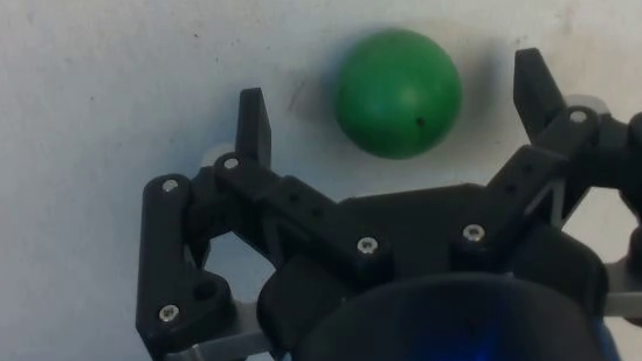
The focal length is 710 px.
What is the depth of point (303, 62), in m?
0.253
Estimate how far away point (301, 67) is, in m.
0.255
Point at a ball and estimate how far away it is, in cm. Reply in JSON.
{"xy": [400, 92], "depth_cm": 21.8}
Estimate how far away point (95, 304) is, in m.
0.328
